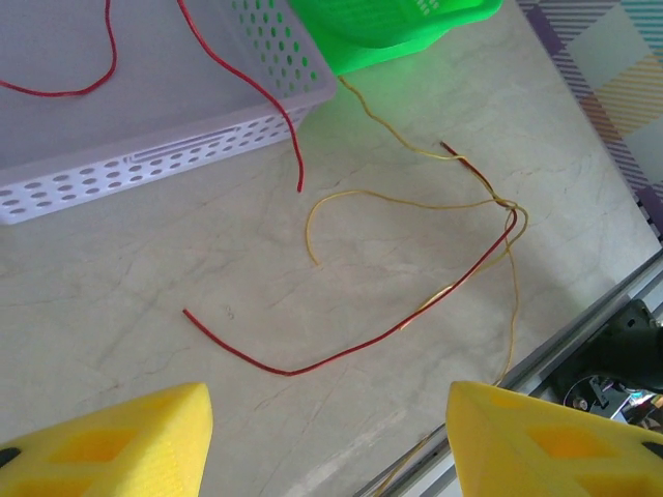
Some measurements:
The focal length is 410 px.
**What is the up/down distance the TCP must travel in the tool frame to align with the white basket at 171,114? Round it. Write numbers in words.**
Up: one inch

